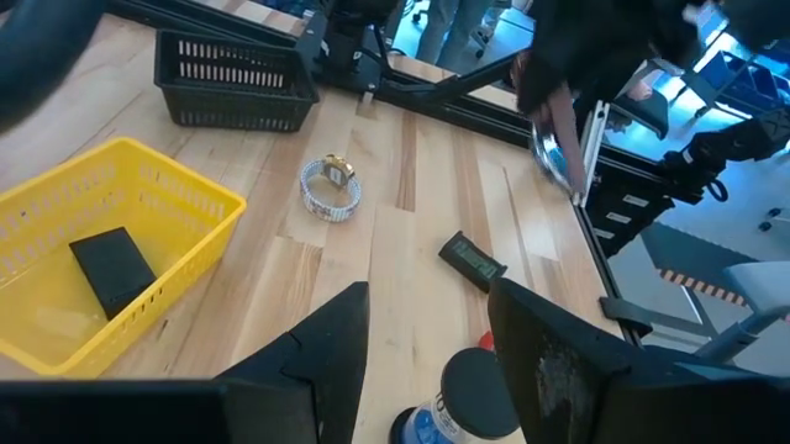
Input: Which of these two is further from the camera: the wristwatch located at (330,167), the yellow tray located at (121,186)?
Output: the wristwatch
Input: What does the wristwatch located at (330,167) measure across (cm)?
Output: 5.6 centimeters
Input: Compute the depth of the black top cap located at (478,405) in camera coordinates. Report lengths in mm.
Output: 201 millimeters
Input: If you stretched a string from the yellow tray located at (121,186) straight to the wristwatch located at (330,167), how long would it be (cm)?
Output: 17.8 centimeters
